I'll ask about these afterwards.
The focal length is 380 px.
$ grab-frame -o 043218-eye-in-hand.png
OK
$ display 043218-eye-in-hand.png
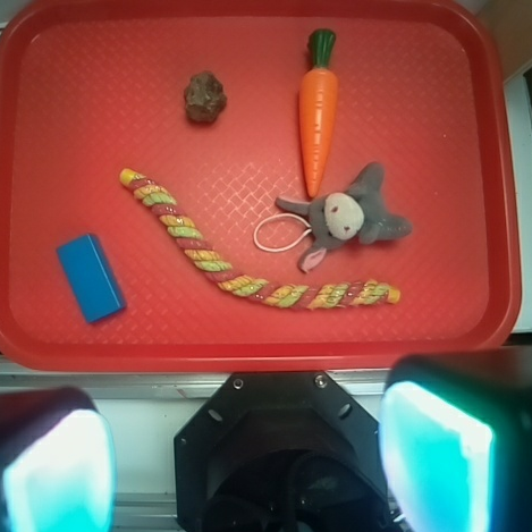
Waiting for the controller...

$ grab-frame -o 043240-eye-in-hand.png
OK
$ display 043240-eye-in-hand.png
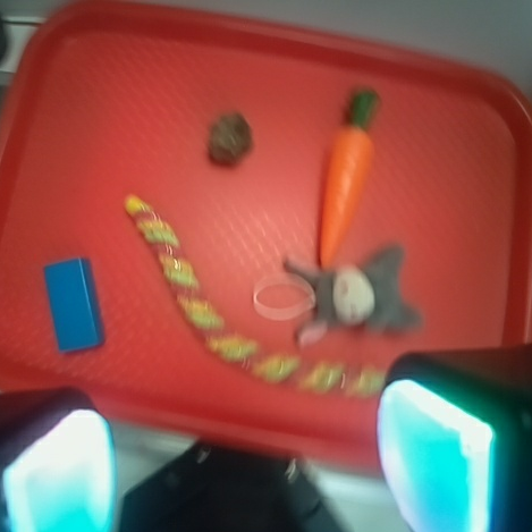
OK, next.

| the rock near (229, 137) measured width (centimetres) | 3.2 |
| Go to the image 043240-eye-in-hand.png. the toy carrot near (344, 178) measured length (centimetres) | 13.9 |
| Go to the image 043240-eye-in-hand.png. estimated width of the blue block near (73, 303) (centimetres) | 3.4 |
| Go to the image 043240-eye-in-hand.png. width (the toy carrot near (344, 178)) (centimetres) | 3.1 |
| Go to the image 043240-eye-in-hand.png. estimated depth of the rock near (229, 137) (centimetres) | 27.1 |
